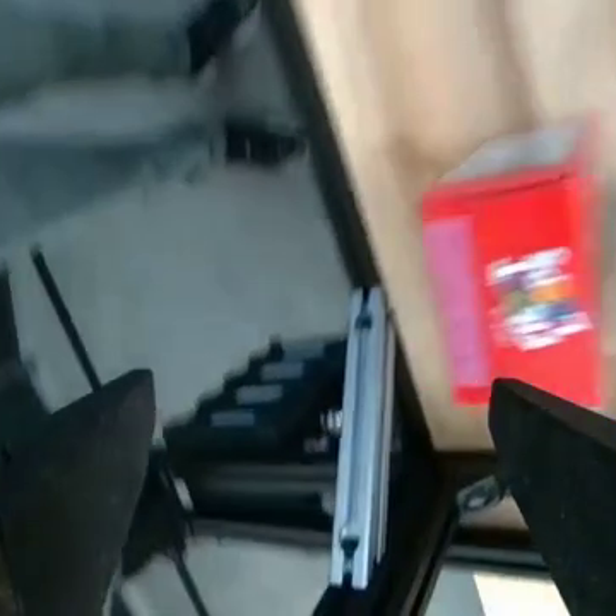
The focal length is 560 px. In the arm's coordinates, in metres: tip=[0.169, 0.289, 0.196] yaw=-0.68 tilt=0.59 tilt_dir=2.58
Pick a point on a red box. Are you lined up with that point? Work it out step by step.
Red box: pixel (510, 207)
Going straight down, the gripper lands at: (450, 277)
Gap right in the image ≈ 0.014 m
Gap up in the image ≈ 0.024 m
Image right, in the arm's axes = (cos(yaw), sin(yaw)) = (cos(-0.68), sin(-0.68)) = (0.778, -0.629)
Image up, in the arm's axes = (-sin(yaw), cos(yaw)) = (0.629, 0.778)
Move = gap right × image right + gap up × image up = 0.014 × (0.778, -0.629) + 0.024 × (0.629, 0.778) = (0.026, 0.010) m
Target = tip + move = (0.169, 0.289) + (0.026, 0.010) = (0.195, 0.299) m
Length of the move = √(0.026² + 0.010²) = 0.028 m
Lined up (within 0.02 m)? 0.028 ≥ 0.02, so no
